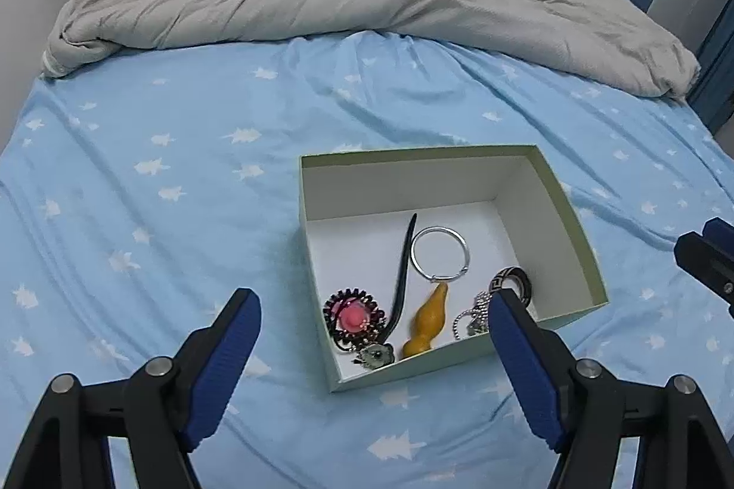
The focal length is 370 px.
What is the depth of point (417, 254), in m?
0.376
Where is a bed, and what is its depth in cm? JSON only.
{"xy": [140, 222], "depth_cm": 33.6}
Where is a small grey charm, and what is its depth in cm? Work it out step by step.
Pixel: (375, 354)
Edge pixels: (357, 362), (394, 350)
Size in pixels = sqrt((394 - 357)^2 + (362 - 350)^2) = 39 px
True size: about 3.4 cm
Depth = focal length * true size / size in pixels = 370 * 3.4 / 39 = 32.3 cm
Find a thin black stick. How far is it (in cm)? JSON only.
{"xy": [403, 269], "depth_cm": 36.0}
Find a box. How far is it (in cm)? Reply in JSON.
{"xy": [313, 192], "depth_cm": 32.9}
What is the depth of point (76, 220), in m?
0.317
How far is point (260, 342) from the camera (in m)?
0.296
